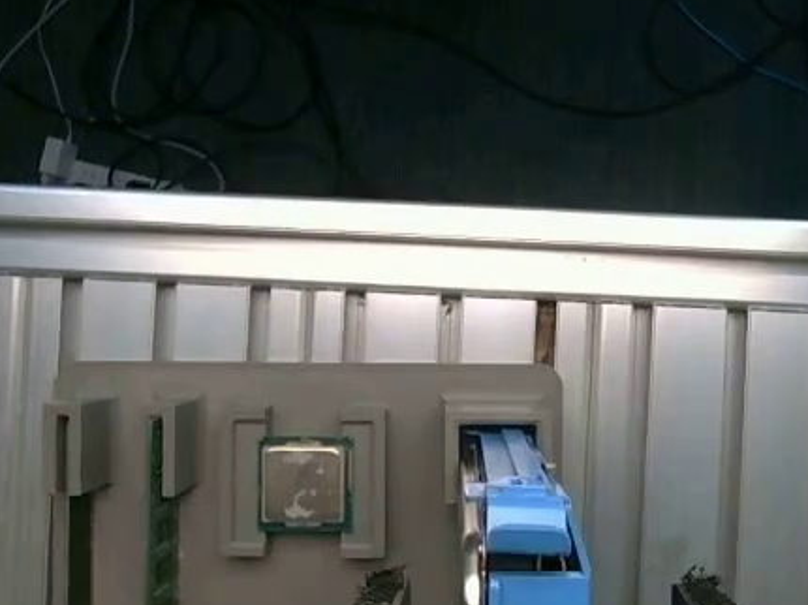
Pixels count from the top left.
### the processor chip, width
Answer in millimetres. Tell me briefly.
Somewhere near 33 mm.

